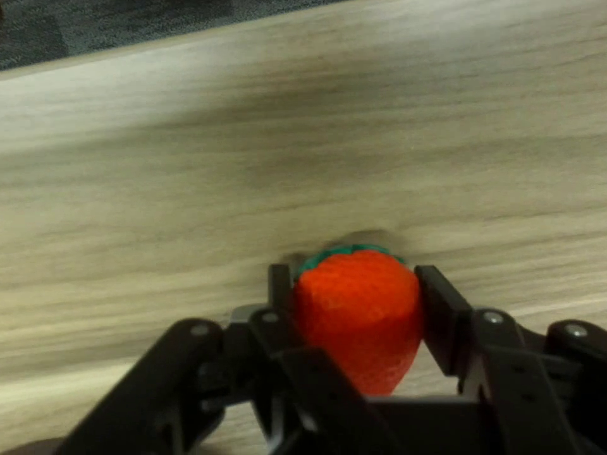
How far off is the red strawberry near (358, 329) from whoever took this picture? Approx. 14.5 cm
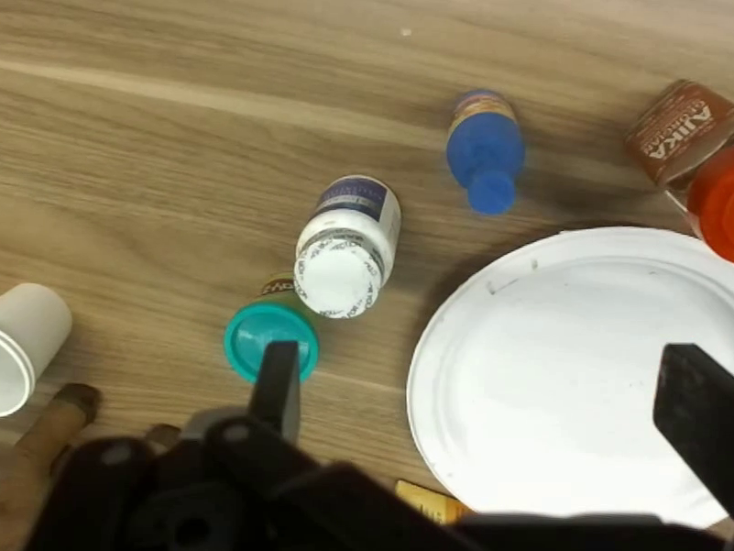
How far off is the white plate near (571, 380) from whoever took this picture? Approx. 40.0 cm
